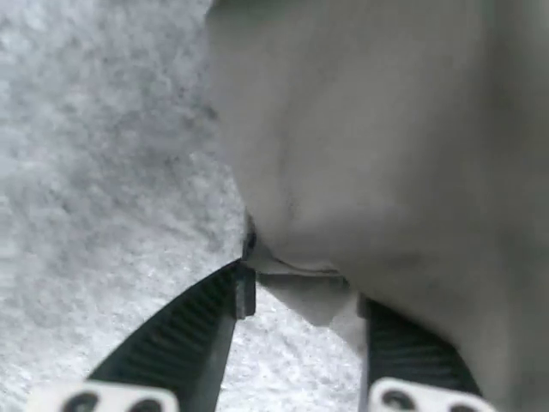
The range from the camera to the spot at pixel (90, 190) is 11.1 centimeters.
The depth of the spot at pixel (86, 231) is 12.0 centimeters.
Checking the spot at pixel (461, 62) against the spot at pixel (84, 188), the farther from the camera turns out to be the spot at pixel (84, 188).
Seen from the camera, the spot at pixel (77, 156) lies at a depth of 10.5 centimeters.
Relative to the camera, the spot at pixel (277, 226) sits at a depth of 10.8 centimeters.
The spot at pixel (370, 118) and the spot at pixel (84, 188) are 8.1 centimeters apart.
